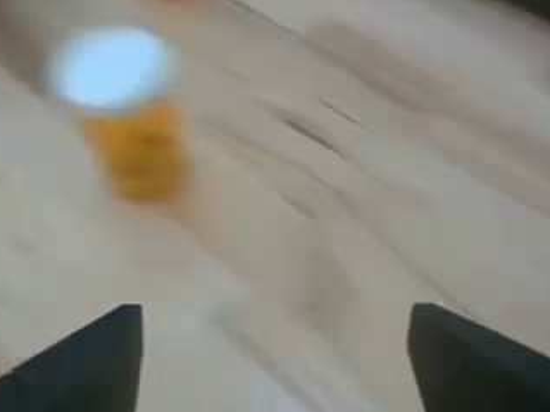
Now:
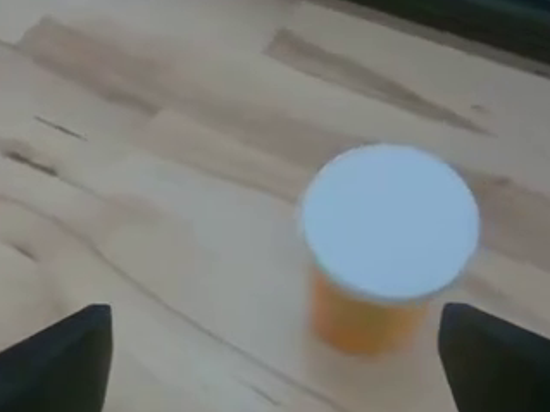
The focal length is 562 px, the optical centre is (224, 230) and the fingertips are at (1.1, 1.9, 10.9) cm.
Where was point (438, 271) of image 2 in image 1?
out of view
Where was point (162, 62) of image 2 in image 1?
[435, 74]
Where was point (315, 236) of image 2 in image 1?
out of view
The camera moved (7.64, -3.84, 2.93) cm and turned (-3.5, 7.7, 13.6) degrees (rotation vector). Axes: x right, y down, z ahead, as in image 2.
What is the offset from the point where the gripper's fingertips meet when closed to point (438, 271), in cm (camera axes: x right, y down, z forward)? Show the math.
In image 1: out of view, so can't triangulate
Depth: about 13.6 cm
Right of the camera = (x - centre x) * depth / focal length = (438 - 224) * 13.6 / 562 = 5.2 cm
Down from the camera = (y - centre y) * depth / focal length = (271 - 230) * 13.6 / 562 = 1.0 cm
From the fingertips = (right, down, depth) - fingertips = (5.2, 1.0, 13.6) - (1.1, 1.9, 10.9) = (4.1, -0.9, 2.7) cm
Would closing now pinch that exact spot? no
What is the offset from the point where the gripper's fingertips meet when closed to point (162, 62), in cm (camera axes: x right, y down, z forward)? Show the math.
In image 1: (435, 74)
Lens distortion: small
Corrected for the turn = (435, 74) rotated by (3.5, -7.7, -13.6) degrees = (311, 7)
Shift in x = 311 - 162 = 149 px
Pixels from centre = 311 - 224 = 87 px
Depth = (focal length * move right - pixels from centre * move ahead) / shift = (562 * 7.64 - 87 * 2.93) / 149 = (4293.68 - 254.91) / 149 = 4038.77 / 149 = 27.1 cm
Right of the camera = (x - centre x) * depth / focal length = (162 - 224) * 27.1 / 562 = -3.0 cm
Down from the camera = (y - centre y) * depth / focal length = (62 - 230) * 27.1 / 562 = -8.1 cm
From the fingertips = (right, down, depth) - fingertips = (-3.0, -8.1, 27.1) - (1.1, 1.9, 10.9) = (-4.1, -10.0, 16.2) cm
Would closing now pinch that exact spot? no
